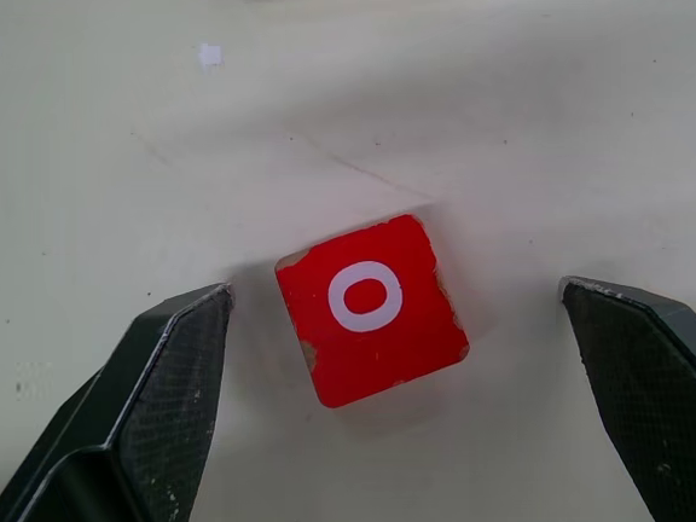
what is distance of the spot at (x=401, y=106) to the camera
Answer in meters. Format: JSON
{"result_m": 0.109}
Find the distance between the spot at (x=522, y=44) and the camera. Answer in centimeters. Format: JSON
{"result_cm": 10.9}
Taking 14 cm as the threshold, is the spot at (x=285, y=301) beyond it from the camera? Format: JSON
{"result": false}
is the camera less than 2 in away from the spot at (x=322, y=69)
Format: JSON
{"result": false}
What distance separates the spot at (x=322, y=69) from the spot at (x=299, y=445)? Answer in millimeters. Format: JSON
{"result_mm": 82}
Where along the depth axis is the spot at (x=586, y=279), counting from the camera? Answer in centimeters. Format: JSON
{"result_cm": 9.7}
